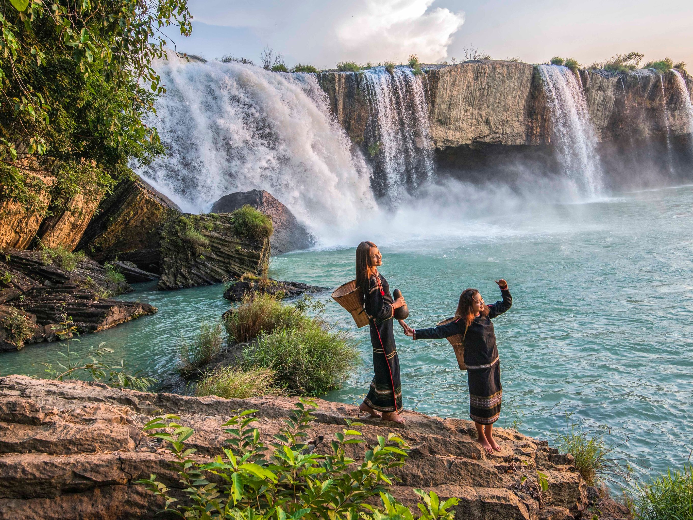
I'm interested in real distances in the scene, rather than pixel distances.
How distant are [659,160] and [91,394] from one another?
41049 millimetres

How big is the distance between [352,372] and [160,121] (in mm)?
17057

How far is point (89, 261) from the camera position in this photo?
38.3ft

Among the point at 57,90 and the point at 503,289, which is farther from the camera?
the point at 57,90

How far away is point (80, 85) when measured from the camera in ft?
25.5

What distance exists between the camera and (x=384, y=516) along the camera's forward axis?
5.17ft

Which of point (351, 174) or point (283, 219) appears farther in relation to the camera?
point (351, 174)

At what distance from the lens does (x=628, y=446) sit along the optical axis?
390cm

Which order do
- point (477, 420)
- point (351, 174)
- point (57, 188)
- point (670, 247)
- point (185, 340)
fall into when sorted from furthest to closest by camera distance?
point (351, 174) → point (670, 247) → point (57, 188) → point (185, 340) → point (477, 420)

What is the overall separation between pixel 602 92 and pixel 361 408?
32771mm

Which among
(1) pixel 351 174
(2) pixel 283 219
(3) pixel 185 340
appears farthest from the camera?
(1) pixel 351 174

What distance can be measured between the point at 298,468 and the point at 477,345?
177 centimetres

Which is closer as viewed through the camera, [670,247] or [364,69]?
[670,247]

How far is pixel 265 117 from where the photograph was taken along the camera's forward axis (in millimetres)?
21395

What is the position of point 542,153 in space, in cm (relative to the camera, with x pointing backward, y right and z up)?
(-3002, 1333, 721)

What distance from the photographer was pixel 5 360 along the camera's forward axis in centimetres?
687

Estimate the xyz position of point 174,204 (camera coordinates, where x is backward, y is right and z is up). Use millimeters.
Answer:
(-15838, -6069, 1977)

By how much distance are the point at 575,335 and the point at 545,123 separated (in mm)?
25190

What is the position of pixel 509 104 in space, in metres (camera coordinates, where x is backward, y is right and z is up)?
(-27.04, 9.95, 9.49)

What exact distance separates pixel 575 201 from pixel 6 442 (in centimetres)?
3270

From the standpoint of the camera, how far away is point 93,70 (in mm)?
5738

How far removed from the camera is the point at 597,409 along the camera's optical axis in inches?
179

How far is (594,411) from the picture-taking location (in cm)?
450
